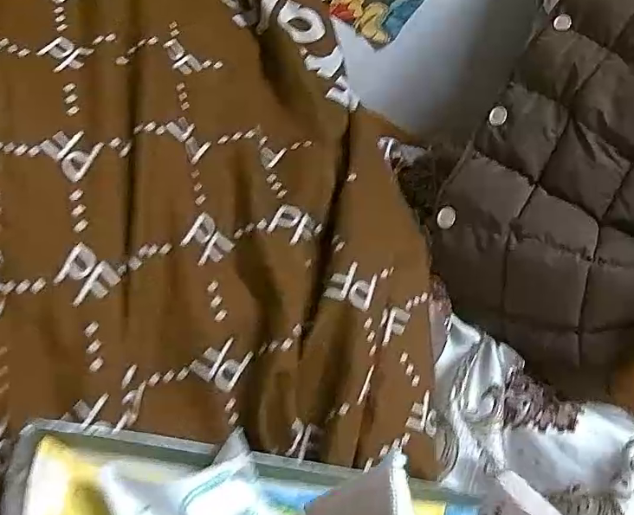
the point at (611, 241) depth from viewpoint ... 64.7 cm.
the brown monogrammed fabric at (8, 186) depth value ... 33.0 cm.
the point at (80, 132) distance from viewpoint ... 37.6 cm.
